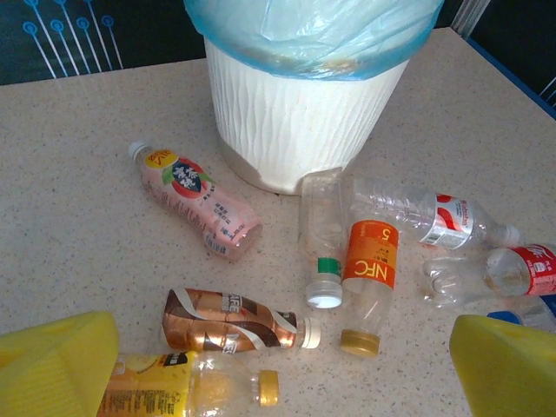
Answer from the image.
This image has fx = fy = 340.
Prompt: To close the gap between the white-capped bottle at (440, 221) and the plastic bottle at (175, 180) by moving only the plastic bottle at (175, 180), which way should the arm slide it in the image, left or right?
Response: right

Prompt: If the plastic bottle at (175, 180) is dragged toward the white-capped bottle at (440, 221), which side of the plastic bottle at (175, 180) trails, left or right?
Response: left

